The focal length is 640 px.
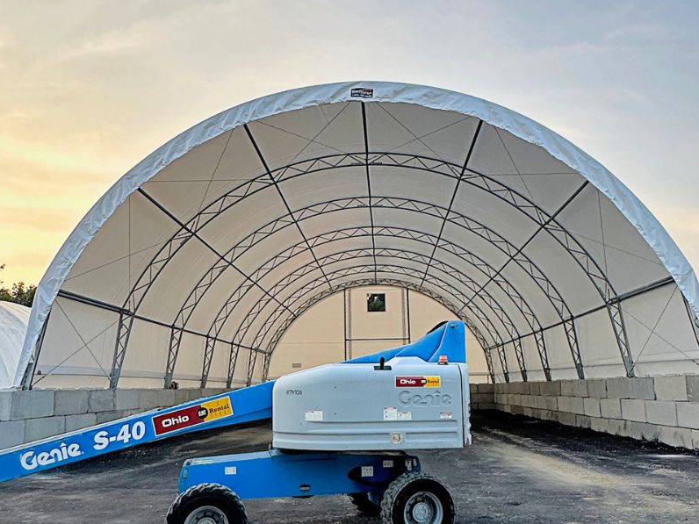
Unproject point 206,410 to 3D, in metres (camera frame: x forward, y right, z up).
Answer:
(6.49, -1.43, -1.49)

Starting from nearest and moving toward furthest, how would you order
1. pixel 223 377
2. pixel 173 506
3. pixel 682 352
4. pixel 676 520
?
pixel 173 506, pixel 676 520, pixel 682 352, pixel 223 377

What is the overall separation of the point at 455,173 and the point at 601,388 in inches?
324

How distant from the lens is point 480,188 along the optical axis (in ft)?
53.8

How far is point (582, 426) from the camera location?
21.0m

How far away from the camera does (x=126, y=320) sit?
18.0 metres

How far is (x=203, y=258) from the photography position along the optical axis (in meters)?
20.4

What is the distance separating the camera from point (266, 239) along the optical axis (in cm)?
2235

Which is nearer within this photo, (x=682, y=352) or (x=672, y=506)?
(x=672, y=506)

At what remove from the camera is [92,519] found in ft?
28.0

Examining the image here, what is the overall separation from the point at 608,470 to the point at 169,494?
782 cm

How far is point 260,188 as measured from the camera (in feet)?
55.9

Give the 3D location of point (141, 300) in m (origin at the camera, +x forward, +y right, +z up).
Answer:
(18.14, -5.77, -1.08)

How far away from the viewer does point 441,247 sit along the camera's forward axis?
2545 centimetres

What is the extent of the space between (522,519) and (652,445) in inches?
354

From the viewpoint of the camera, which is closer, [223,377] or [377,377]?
[377,377]

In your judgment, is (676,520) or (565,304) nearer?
(676,520)

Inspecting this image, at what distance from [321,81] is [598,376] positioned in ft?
43.8

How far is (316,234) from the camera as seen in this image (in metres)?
24.0

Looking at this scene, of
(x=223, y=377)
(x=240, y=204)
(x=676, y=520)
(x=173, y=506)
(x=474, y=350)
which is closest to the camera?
(x=173, y=506)

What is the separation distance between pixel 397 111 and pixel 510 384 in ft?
67.7

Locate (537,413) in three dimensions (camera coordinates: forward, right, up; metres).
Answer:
(26.28, 7.79, -6.28)

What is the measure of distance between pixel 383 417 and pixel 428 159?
11.0 metres
